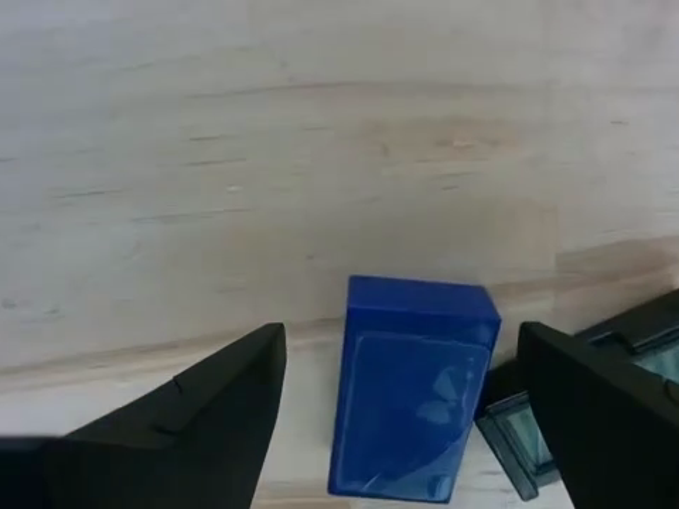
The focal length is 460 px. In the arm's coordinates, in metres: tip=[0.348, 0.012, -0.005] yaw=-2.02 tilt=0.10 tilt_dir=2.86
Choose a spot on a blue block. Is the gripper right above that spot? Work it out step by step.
Blue block: pixel (420, 334)
Where the gripper would land: (405, 338)
Gap right in the image ≈ 0.002 m
Gap up in the image ≈ 0.007 m
Image right, in the arm's axes = (cos(yaw), sin(yaw)) = (cos(-2.02), sin(-2.02)) = (-0.434, -0.901)
Image up, in the arm's axes = (-sin(yaw), cos(yaw)) = (0.901, -0.434)
Move = gap right × image right + gap up × image up = 0.002 × (-0.434, -0.901) + 0.007 × (0.901, -0.434) = (0.005, -0.005) m
New position = tip + move = (0.348, 0.012) + (0.005, -0.005) = (0.353, 0.007) m
Distance to move = √(0.005² + (-0.005)²) = 0.007 m
Lined up (within 0.02 m)? 0.007 < 0.02, so yes
